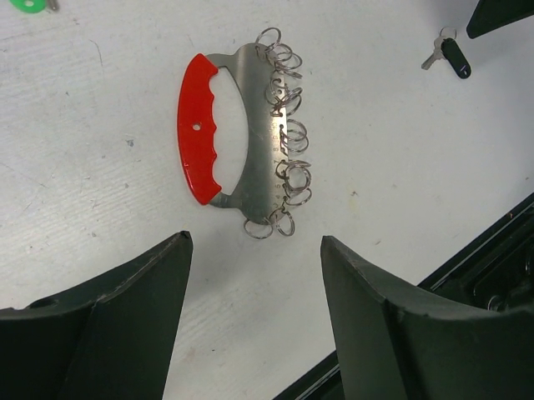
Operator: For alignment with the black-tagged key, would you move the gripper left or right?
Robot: The answer is right.
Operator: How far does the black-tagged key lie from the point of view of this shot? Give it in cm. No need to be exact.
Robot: It's 35 centimetres away.
